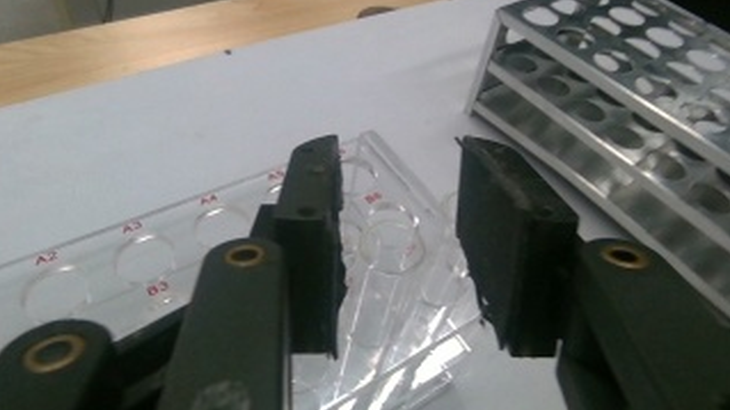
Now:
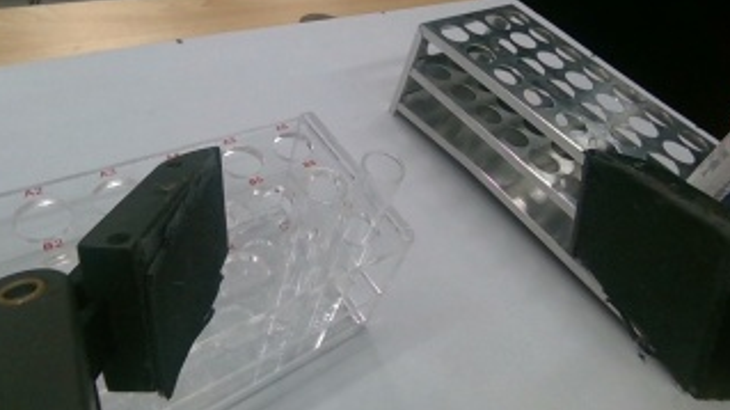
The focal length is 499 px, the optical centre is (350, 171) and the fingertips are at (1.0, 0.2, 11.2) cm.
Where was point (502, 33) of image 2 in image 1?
[597, 9]
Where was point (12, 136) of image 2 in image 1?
[57, 171]
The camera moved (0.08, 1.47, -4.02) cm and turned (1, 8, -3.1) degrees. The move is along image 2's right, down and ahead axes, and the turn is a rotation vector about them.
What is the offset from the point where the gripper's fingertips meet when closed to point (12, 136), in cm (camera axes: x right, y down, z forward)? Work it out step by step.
In image 1: (57, 171)
Lens distortion: small
Without the rotation = (57, 171) rotated by (-1, -8, 3.1) degrees = (-45, 161)
Shift in x = -45 - 12 = -57 px
Pixels from centre = -45 - 350 = -395 px
Depth = (focal length × move right - pixels from centre × move ahead) / shift = (499 × 0.08 - (-395) × (-4.02)) / (-57) = (39.92 - 1587.9) / (-57) = -1547.98 / (-57) = 27.2 cm
Right of the camera ≈ -18.6 cm
Down from the camera ≈ -2.0 cm
Offset = (right, down, depth) - fingertips = (-18.6, -2.0, 27.2) - (1.0, 0.2, 11.2) = (-19.6, -2.2, 16.0) cm
Between the fingers? no
